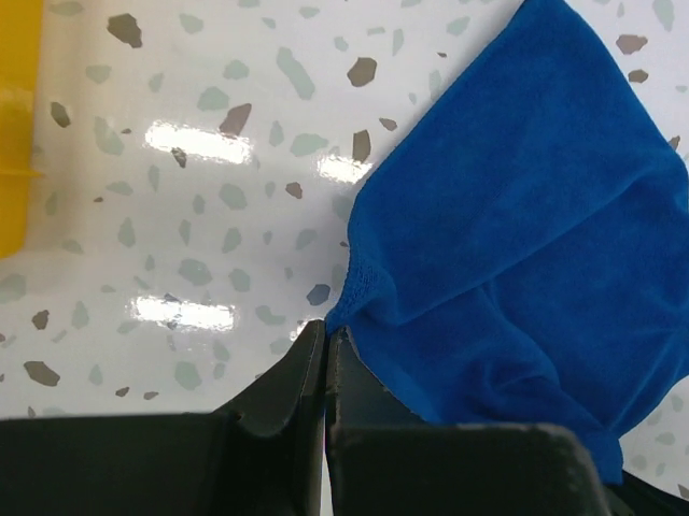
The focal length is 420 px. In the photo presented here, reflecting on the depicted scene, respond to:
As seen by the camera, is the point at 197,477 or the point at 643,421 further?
the point at 643,421

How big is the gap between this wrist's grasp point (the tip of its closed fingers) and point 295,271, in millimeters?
114

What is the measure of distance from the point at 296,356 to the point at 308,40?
199mm

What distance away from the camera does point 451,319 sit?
25.8 centimetres

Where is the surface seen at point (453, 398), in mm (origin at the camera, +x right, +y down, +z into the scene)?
(64, 86, 263)

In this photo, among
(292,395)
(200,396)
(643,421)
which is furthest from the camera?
(643,421)

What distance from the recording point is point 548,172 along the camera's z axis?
0.25 meters

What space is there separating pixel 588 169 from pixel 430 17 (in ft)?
0.43

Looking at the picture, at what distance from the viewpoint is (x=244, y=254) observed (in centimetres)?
25.2

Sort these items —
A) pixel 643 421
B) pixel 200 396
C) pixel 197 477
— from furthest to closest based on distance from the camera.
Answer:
1. pixel 643 421
2. pixel 200 396
3. pixel 197 477

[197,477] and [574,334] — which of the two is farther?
[574,334]

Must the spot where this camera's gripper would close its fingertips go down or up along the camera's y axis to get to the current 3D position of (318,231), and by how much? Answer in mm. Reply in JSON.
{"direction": "up", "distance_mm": 43}

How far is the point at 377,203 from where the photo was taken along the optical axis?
9.93 inches

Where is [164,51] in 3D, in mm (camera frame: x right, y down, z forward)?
(-103, -116, 229)

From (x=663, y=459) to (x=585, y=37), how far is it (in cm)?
30.9

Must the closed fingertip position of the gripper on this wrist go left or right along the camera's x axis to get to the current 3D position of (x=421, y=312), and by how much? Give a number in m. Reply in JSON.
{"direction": "right", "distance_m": 0.050}

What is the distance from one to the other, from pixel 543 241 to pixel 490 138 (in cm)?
7.1

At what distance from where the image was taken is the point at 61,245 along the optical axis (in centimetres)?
23.8

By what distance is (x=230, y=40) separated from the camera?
0.23 meters

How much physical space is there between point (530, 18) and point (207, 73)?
0.611ft

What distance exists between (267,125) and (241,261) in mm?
82

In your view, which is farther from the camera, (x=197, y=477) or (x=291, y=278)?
(x=291, y=278)

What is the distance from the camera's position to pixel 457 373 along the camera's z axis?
26.1 centimetres

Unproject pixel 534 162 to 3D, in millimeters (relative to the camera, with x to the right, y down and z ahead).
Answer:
(111, -60, 253)

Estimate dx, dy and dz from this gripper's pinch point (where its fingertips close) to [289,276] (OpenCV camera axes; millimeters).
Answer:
(-30, -15, 110)

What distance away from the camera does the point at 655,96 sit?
27.0 cm

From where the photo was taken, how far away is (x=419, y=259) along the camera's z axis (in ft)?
0.83
